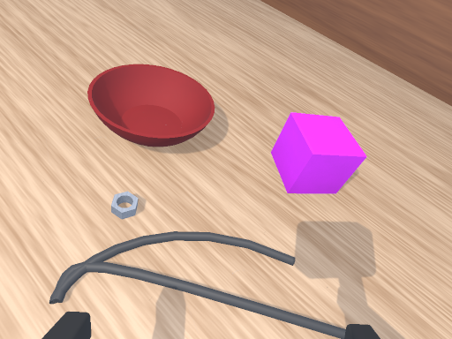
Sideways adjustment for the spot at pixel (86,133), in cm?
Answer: Left: 11.6 centimeters
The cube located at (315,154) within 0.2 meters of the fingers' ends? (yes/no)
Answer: Yes
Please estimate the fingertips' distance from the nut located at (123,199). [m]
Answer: About 0.128 meters
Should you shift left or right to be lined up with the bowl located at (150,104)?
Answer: Left
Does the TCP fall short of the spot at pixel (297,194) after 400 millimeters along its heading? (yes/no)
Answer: No
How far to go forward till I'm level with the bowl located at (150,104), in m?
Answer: About 0.202 meters
